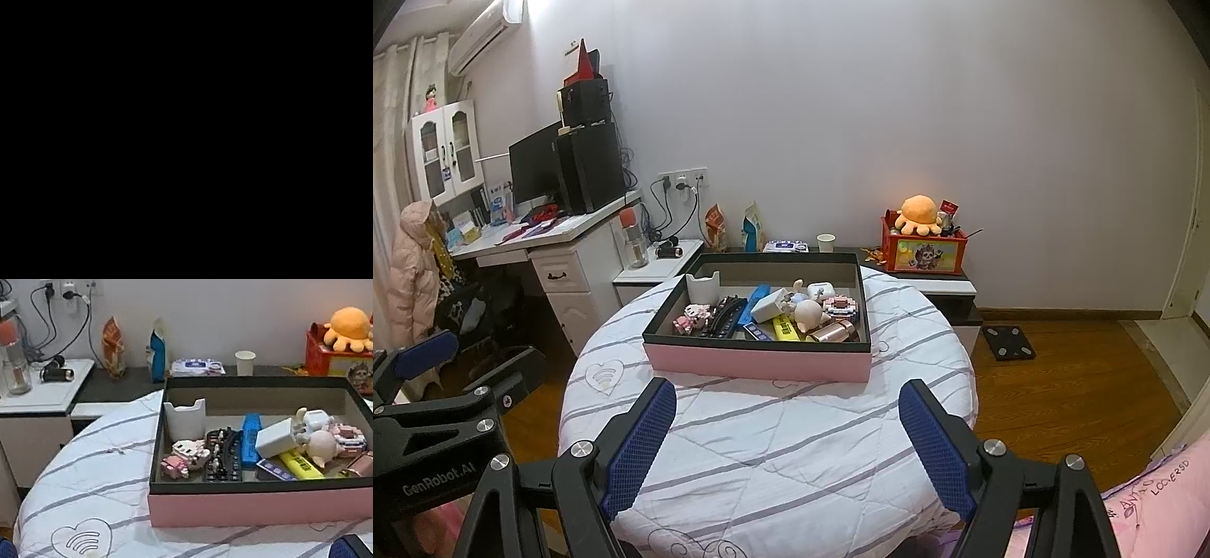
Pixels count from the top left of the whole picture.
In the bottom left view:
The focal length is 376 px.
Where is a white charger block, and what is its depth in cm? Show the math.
Pixel: (277, 438)
Endpoints: (255, 448), (292, 432)
Size in the image = √((292 - 255)² + (448 - 432)²) = 40 px
Actual size ≈ 4.9 cm
Depth = focal length · actual size / size in the image = 376 · 4.9 / 40 = 46.1 cm
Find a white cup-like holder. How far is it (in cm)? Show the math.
Pixel: (185, 419)
Endpoints: (166, 422), (206, 418)
Size in the image = √((206 - 166)² + (422 - 418)²) = 40 px
Actual size ≈ 5.2 cm
Depth = focal length · actual size / size in the image = 376 · 5.2 / 40 = 48.9 cm
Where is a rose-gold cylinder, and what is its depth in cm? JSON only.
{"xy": [365, 465], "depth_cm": 37.5}
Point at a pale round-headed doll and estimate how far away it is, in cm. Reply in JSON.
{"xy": [319, 446], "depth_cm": 42.9}
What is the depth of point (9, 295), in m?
1.348
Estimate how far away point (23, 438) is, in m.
1.240
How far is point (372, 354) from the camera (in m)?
1.123
